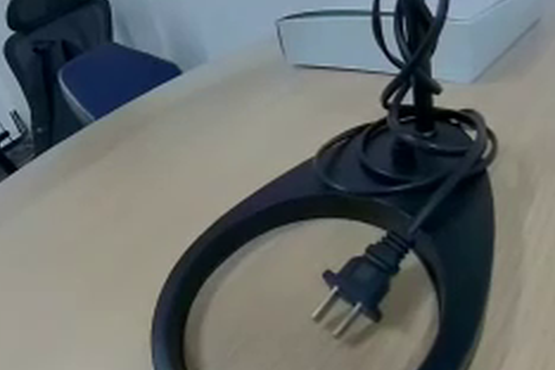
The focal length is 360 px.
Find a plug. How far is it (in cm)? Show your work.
Pixel: (364, 278)
Opposite edges: (334, 338), (374, 242)
Span in the image = sqrt((374 - 334)**2 + (338 - 242)**2) = 104 px
True span ~ 4.3 cm
Distance from the camera = focal length * true span / span in the image = 360 * 4.3 / 104 = 14.9 cm
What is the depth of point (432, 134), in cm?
19.4
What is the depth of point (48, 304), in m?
0.207
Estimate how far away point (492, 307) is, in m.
0.140
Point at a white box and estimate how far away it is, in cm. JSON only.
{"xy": [489, 17], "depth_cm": 28.9}
